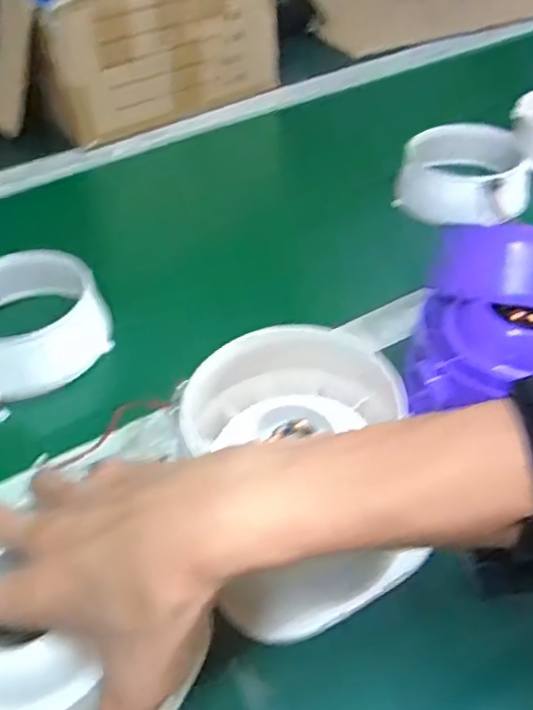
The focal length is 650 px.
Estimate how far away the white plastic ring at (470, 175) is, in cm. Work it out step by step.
Endpoints: (394, 182), (530, 182)
Real size ≈ 13.6 cm
Size in pixels = 530 − 394 = 136 px
Distance = focal length × real size ÷ size in pixels = 650 × 13.6 ÷ 136 = 65.0 cm
